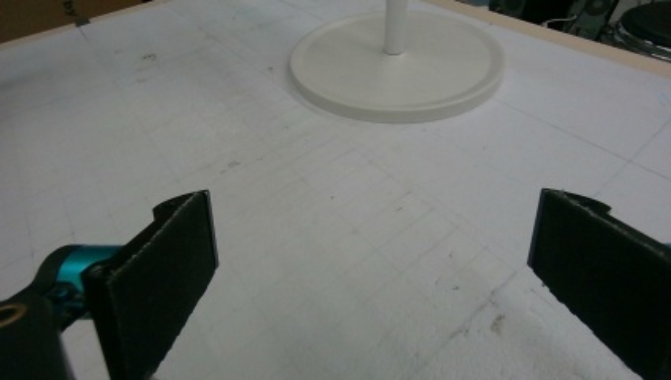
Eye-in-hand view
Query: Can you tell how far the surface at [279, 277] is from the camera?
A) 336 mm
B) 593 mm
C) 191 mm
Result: C)
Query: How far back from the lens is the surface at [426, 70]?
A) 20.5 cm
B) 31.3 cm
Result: B)
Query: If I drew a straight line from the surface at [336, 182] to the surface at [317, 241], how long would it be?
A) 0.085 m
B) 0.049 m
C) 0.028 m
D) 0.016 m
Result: B)
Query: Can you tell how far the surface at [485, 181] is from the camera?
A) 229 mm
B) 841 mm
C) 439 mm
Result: A)
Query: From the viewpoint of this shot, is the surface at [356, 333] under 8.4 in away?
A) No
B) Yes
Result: B)
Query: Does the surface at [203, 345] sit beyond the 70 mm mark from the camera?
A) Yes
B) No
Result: A)
